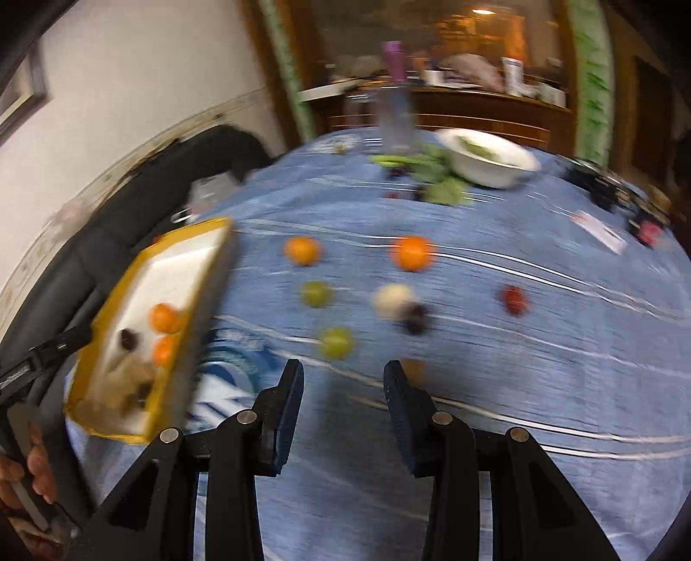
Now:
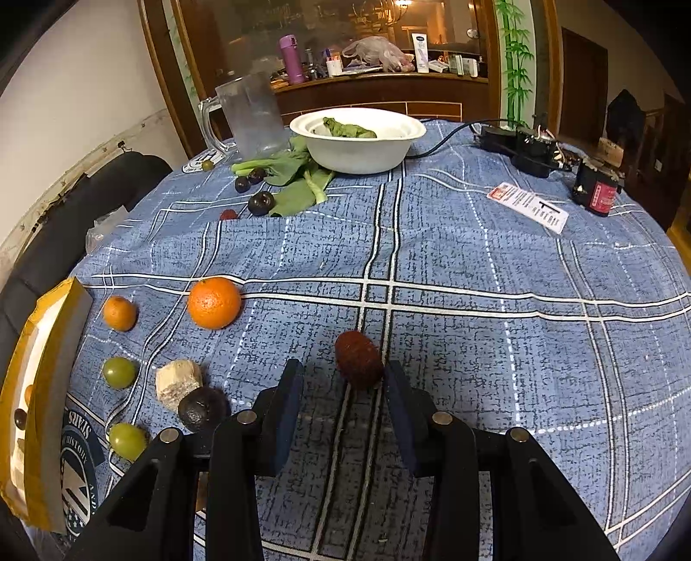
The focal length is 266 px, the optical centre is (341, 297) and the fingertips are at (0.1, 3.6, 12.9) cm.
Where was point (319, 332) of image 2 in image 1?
[489, 282]
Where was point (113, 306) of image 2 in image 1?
[303, 243]
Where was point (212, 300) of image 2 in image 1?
[419, 251]
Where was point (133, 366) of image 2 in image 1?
[329, 291]
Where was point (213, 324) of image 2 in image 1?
[416, 266]
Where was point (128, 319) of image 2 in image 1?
[315, 256]
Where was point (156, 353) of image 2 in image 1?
[352, 284]
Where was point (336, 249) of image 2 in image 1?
[489, 236]
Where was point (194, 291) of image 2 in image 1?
[405, 242]
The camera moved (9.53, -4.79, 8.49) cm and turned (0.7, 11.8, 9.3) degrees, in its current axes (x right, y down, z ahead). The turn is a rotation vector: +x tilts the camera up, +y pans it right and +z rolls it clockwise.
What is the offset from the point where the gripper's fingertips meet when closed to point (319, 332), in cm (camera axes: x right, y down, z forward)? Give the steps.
In image 1: (489, 282)
Lens distortion: too large to triangulate
Estimated depth ≈ 15.0 cm
Right of the camera = (x - centre x) × depth / focal length = (319 - 341) × 15.0 / 266 = -1.2 cm
Down from the camera = (y - centre y) × depth / focal length = (332 - 297) × 15.0 / 266 = 2.0 cm
Offset = (right, down, depth) - fingertips = (-1.2, 2.0, 15.0) - (0.1, 3.6, 12.9) = (-1.3, -1.6, 2.1) cm
Between the fingers? no
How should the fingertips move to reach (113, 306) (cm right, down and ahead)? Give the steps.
In image 1: (303, 243)
Lens distortion: too large to triangulate
Estimated depth ≈ 16.3 cm
Right of the camera ≈ -19.3 cm
Down from the camera ≈ 0.7 cm
Offset = (right, down, depth) - fingertips = (-19.3, 0.7, 16.3) - (0.1, 3.6, 12.9) = (-19.4, -2.9, 3.4) cm
Between the fingers? no
